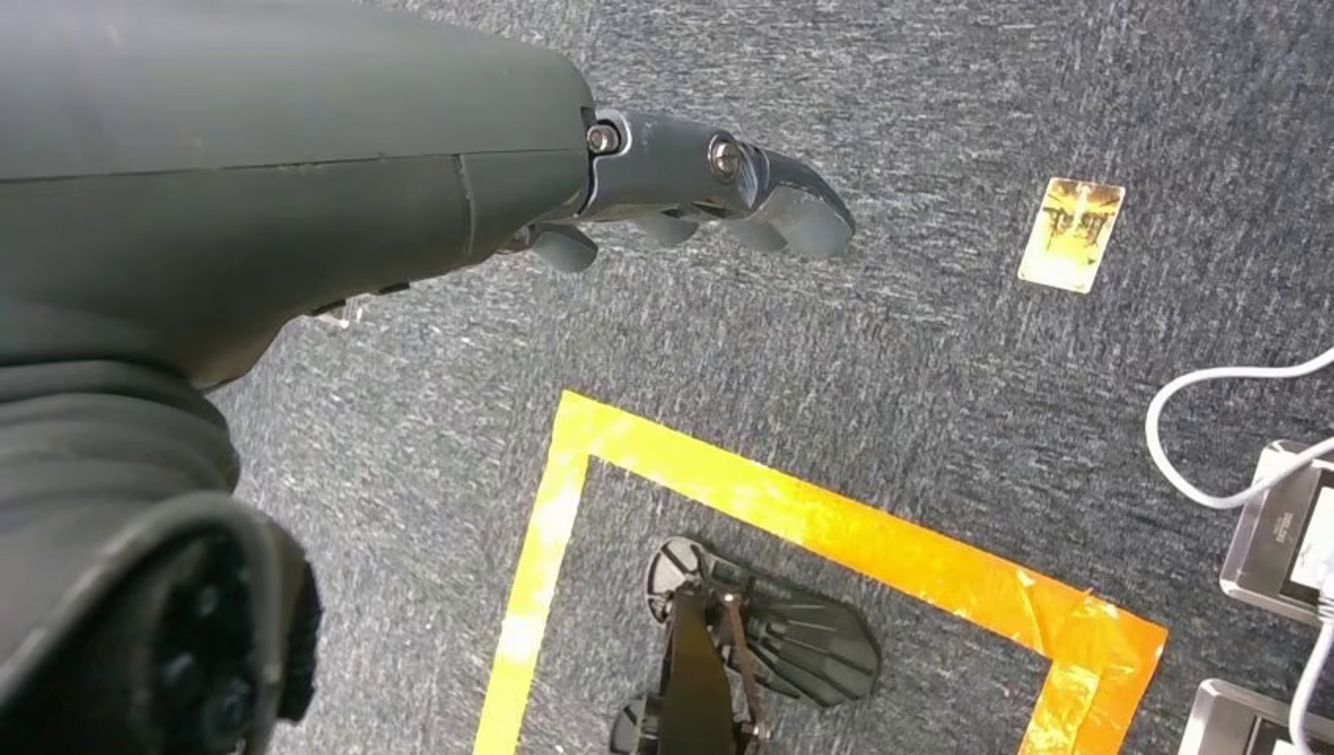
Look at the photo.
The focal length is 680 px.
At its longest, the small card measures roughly 8.2 cm.
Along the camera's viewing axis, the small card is 50.8 cm out.
